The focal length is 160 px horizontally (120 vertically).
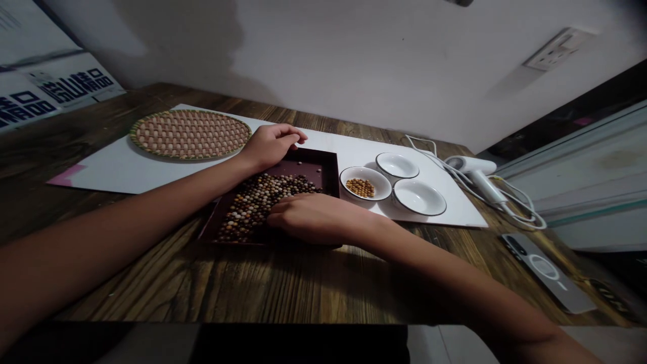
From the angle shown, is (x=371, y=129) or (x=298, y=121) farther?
(x=371, y=129)

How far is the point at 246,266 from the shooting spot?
0.722 ft

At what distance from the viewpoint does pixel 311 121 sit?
1.790 feet

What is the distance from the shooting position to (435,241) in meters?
0.318

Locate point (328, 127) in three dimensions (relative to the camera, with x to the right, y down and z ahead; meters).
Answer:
(0.020, -0.248, 0.539)

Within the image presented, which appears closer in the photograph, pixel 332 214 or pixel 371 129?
pixel 332 214

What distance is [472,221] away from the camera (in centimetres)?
35.7

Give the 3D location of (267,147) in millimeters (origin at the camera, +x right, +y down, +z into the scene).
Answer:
(-80, -68, 231)

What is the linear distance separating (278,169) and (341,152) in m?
0.191

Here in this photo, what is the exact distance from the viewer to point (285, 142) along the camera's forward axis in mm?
244

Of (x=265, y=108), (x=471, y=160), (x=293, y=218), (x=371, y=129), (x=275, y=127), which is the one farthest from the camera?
(x=371, y=129)

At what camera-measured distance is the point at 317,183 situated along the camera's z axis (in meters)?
0.336

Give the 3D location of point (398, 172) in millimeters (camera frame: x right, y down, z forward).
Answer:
(190, -34, 397)

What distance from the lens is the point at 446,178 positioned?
45.4 centimetres

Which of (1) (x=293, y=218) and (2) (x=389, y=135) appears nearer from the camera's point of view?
(1) (x=293, y=218)

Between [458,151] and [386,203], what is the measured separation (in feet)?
1.840

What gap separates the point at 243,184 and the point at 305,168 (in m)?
0.134

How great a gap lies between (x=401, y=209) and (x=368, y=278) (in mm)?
177

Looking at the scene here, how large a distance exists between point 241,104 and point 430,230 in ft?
2.351

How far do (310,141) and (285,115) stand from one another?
7.82 inches

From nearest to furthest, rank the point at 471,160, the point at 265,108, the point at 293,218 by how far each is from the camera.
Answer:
the point at 293,218, the point at 471,160, the point at 265,108

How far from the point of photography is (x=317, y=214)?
0.177 meters

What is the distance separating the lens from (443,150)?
0.628 m
